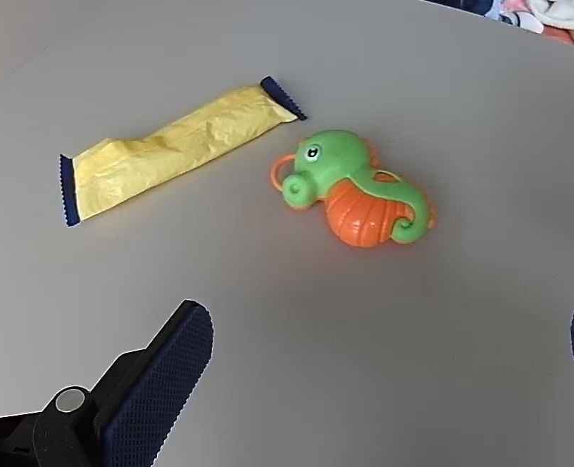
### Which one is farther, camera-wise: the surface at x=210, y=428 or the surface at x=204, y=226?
surface at x=204, y=226

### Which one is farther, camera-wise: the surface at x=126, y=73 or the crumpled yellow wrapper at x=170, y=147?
surface at x=126, y=73

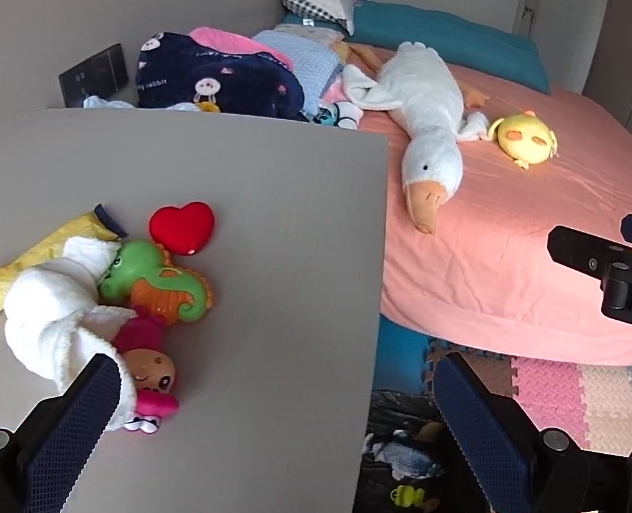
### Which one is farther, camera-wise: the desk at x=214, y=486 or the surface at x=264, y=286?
surface at x=264, y=286

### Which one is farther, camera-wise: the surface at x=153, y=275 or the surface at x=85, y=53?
surface at x=85, y=53

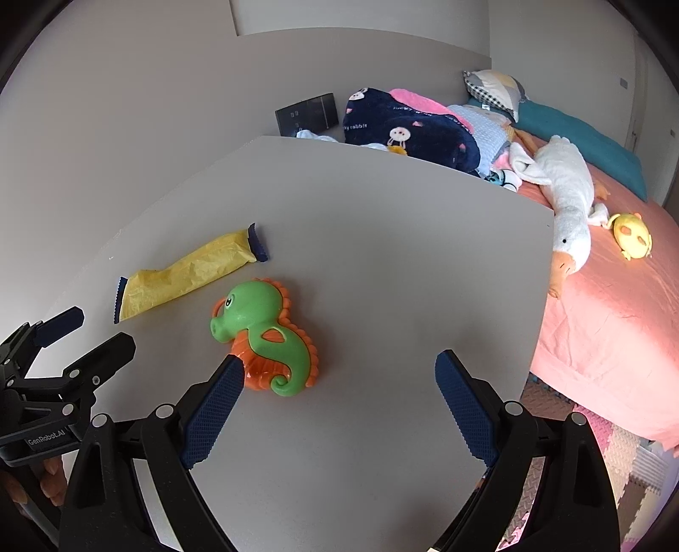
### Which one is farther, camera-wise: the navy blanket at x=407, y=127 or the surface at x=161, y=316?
navy blanket at x=407, y=127

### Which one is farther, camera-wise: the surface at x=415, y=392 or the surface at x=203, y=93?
surface at x=203, y=93

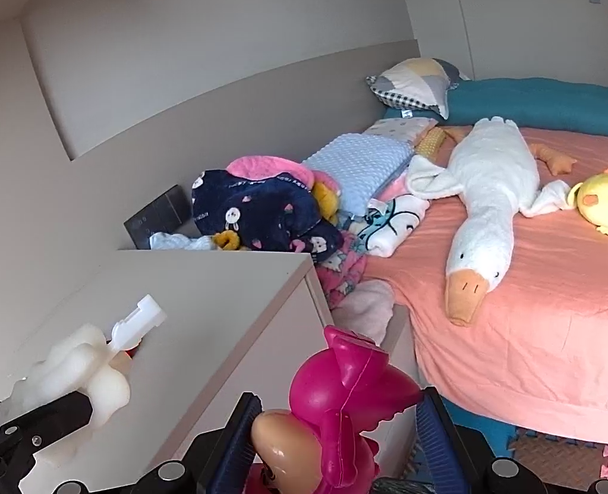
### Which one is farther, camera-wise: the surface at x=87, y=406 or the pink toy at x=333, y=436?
surface at x=87, y=406

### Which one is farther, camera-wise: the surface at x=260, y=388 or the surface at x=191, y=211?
surface at x=191, y=211

